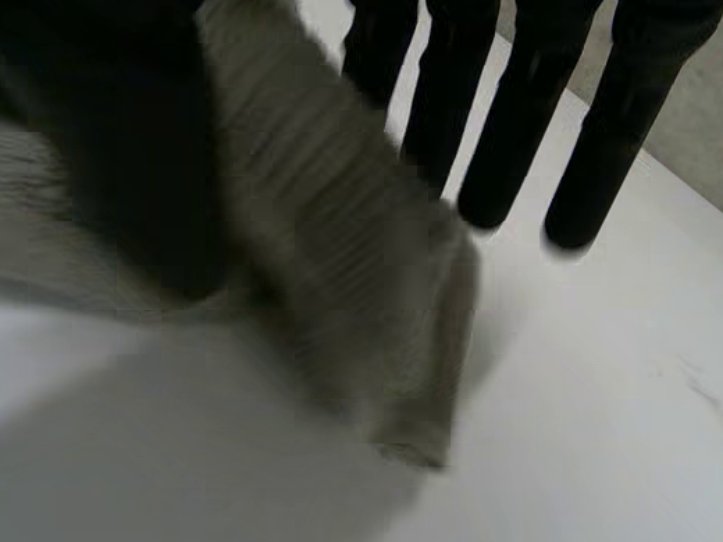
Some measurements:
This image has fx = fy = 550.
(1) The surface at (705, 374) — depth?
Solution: In camera coordinates, the surface at (705, 374) has a depth of 25.8 cm.
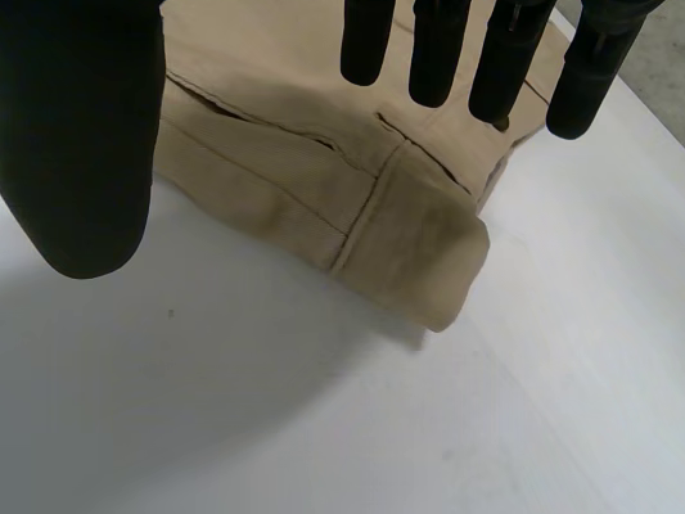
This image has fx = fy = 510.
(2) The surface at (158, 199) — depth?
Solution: In camera coordinates, the surface at (158, 199) has a depth of 15.1 cm.
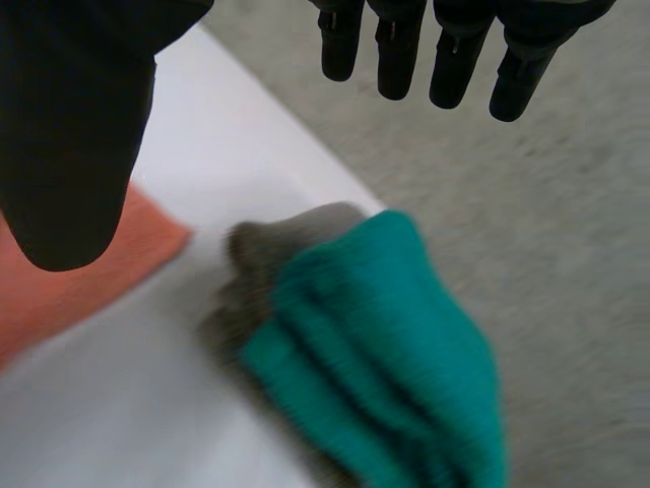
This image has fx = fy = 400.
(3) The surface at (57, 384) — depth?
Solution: In camera coordinates, the surface at (57, 384) has a depth of 18.6 cm.
